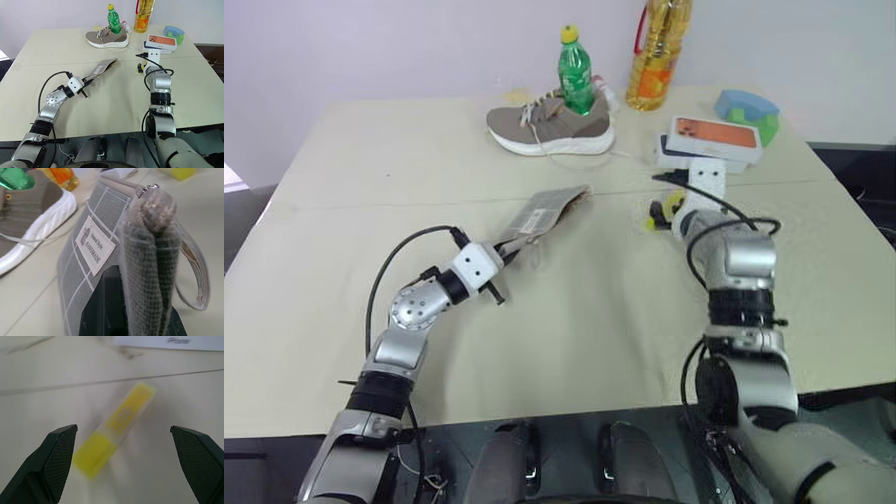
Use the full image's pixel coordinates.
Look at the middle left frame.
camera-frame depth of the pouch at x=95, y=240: 5.2in
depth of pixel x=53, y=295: 8.1in
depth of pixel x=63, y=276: 7.4in
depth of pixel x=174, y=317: 2.6in
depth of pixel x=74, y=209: 15.3in
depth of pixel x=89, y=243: 5.4in
